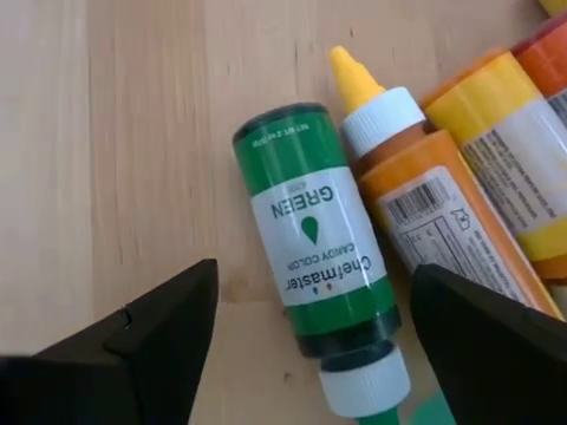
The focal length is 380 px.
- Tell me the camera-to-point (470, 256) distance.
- Around 10.3 centimetres
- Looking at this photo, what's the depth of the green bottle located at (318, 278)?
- Around 10.3 centimetres
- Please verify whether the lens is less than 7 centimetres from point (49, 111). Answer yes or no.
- No
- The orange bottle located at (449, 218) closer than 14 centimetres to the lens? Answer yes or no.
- Yes
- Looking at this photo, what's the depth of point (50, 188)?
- Around 13.5 centimetres
